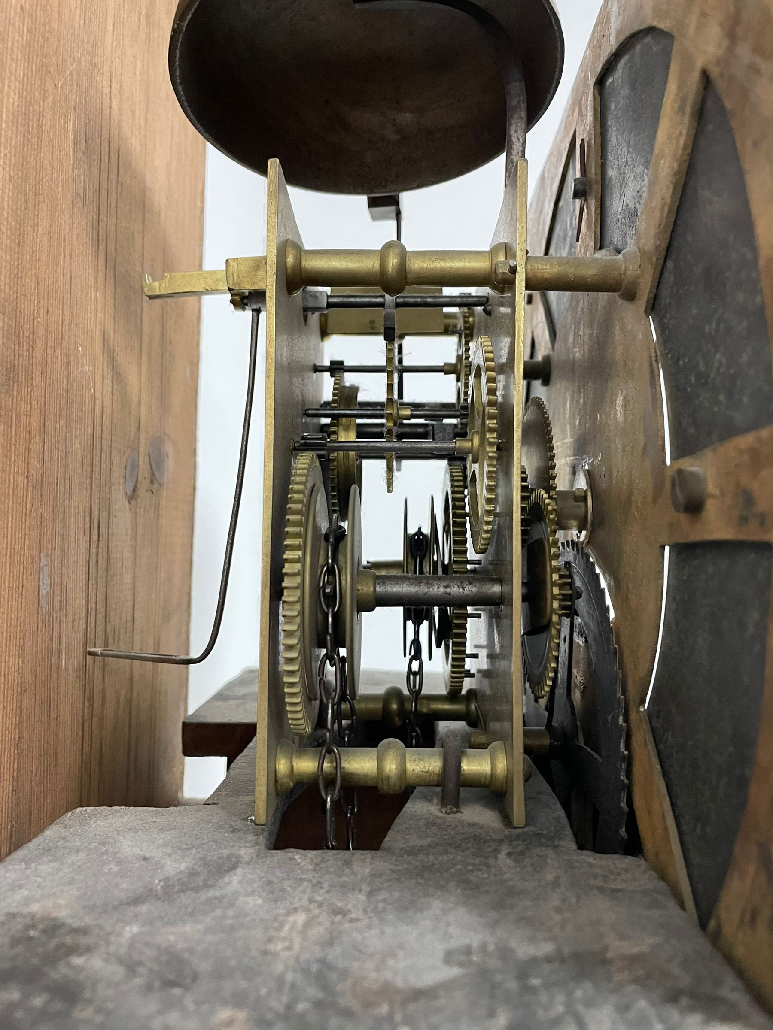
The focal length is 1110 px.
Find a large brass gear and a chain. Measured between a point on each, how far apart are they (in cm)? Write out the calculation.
Large brass gear: pixel (306, 592), depth ~ 26.9 cm
Chain: pixel (338, 676), depth ~ 27.7 cm
Offset in the image plane ~ 2.3 cm
Depth offset = 27.7 - 26.9 = 0.8 cm
Total distance = sqrt(offset in the image plane**2 + depth offset**2) = sqrt(2.3**2 + 0.8**2) = 2.4 cm
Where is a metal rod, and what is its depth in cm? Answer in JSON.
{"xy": [232, 526], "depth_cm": 31.1}
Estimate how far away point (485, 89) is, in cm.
33.8
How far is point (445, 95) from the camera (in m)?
0.341
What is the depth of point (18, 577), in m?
0.276
